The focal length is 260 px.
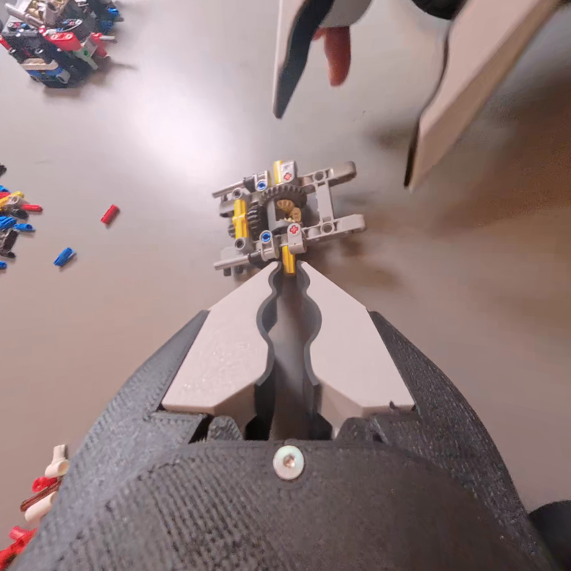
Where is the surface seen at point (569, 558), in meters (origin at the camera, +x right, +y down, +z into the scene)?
(0.105, 0.101, 0.091)

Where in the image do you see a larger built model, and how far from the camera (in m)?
(51, 38), 0.218 m

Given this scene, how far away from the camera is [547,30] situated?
0.529ft

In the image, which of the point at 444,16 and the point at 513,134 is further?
the point at 444,16

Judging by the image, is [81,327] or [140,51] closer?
[81,327]

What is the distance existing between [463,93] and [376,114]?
9.9 centimetres

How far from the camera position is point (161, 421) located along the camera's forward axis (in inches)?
2.40

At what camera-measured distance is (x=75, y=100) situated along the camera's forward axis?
237 mm

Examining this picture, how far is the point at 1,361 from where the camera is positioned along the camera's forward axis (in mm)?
183

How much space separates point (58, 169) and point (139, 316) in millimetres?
158

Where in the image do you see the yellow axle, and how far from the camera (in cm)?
(288,261), 13.9 cm

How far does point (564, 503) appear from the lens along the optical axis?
10.5 cm

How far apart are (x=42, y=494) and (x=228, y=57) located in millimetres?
326

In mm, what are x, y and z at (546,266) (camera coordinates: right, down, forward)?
(136, -10, 130)

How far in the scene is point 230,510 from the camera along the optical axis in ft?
0.144

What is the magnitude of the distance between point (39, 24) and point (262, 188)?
27.1 centimetres

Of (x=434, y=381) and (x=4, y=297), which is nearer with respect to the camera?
(x=434, y=381)

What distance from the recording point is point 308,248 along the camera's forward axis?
0.521 feet

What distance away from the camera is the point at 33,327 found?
185 mm

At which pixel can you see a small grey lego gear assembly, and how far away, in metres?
(288,213), 0.152 metres
